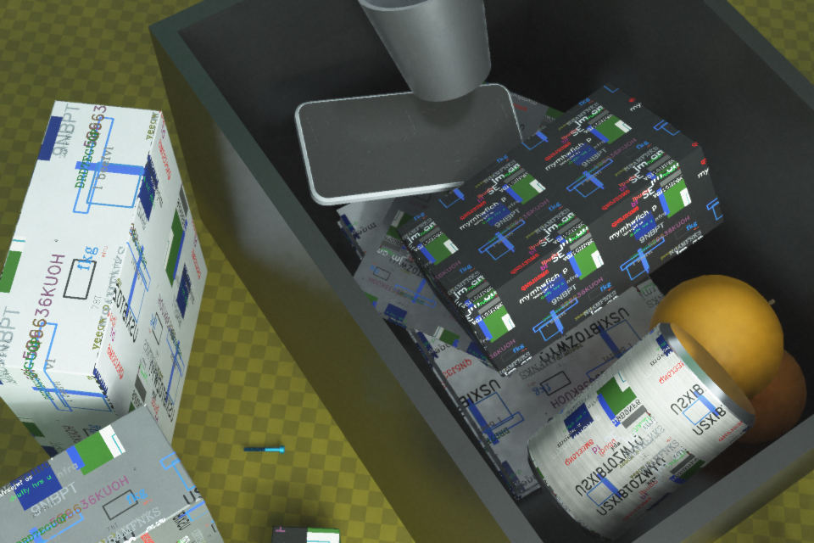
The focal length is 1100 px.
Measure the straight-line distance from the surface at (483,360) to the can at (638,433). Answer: approx. 176 mm
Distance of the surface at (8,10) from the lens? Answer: approx. 919 mm
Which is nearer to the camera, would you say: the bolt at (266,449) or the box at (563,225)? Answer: the box
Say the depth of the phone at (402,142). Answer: approx. 691 mm
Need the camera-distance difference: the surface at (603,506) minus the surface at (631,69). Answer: approx. -167 mm
